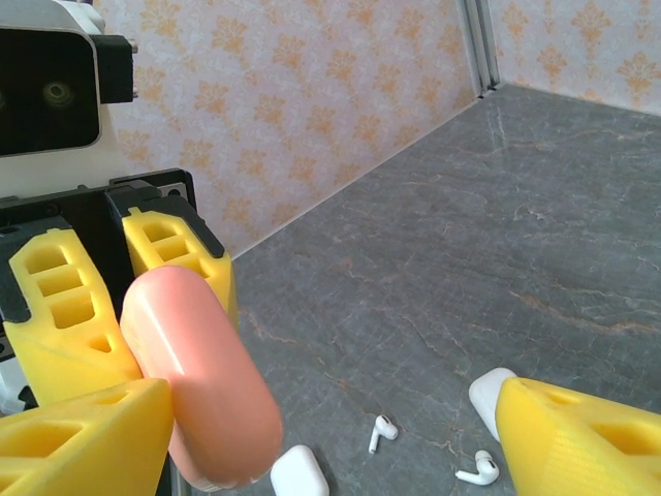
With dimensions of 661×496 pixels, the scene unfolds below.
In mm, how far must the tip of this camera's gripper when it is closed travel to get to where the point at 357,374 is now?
347

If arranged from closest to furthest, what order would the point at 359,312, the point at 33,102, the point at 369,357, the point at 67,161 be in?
the point at 33,102, the point at 67,161, the point at 369,357, the point at 359,312

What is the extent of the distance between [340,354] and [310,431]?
8.7cm

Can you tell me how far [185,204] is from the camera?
16.0 centimetres

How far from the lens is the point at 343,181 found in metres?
0.794

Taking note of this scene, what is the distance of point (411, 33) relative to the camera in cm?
70.7

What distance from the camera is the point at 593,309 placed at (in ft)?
1.208

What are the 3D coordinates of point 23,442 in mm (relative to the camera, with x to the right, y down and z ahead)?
(-53, 34, 68)

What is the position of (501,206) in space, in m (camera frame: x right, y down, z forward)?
(0.212, -0.049, 0.512)

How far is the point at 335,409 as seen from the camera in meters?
0.405

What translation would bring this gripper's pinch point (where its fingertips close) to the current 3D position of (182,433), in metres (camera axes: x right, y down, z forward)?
(-0.037, 0.010, 0.002)

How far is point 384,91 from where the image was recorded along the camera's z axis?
0.739 meters

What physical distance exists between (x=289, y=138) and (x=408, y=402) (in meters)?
0.496

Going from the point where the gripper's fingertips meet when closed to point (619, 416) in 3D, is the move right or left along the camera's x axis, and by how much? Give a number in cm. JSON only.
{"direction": "right", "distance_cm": 5.0}

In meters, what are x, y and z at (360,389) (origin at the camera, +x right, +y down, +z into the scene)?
(0.027, 0.147, 0.411)

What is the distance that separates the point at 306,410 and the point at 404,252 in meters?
0.229

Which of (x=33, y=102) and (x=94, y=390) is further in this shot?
(x=33, y=102)

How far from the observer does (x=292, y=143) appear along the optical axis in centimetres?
71.9

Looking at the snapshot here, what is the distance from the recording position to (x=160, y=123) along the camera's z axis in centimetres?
62.2

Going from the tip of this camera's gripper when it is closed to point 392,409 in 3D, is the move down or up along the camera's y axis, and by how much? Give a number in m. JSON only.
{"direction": "down", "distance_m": 0.121}

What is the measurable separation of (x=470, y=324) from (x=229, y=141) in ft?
1.585

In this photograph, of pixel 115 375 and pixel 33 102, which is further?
pixel 33 102

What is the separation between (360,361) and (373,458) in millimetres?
102

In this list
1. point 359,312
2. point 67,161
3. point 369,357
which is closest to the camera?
point 67,161

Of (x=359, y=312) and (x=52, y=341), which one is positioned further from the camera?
(x=359, y=312)

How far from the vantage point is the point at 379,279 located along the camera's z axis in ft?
1.672

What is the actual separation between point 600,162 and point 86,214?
21.69 inches
